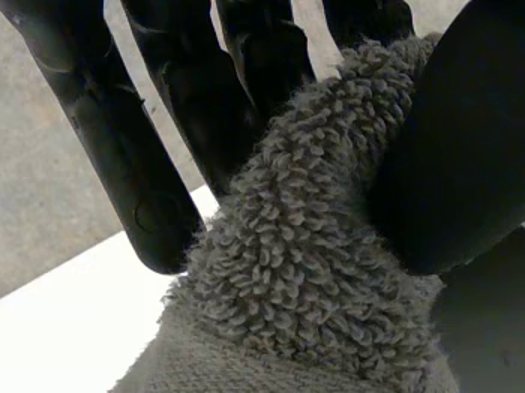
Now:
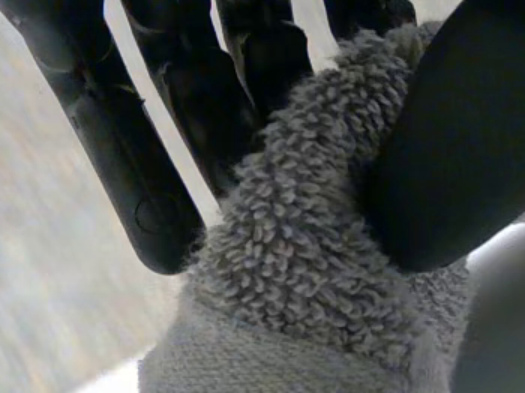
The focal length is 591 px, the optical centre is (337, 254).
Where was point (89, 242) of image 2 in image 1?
[10, 136]
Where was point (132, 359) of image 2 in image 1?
[64, 259]
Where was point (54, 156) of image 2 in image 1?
out of view
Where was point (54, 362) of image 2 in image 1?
out of view
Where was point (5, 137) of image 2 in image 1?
out of view
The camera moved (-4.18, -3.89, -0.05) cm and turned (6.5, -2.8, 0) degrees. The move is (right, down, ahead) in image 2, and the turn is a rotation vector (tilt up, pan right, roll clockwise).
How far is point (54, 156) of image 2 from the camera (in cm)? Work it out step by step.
Match in image 1: out of view, so can't triangulate
Depth: about 60.4 cm
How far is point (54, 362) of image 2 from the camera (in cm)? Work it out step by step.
Match in image 1: out of view, so can't triangulate
Depth: about 64.4 cm
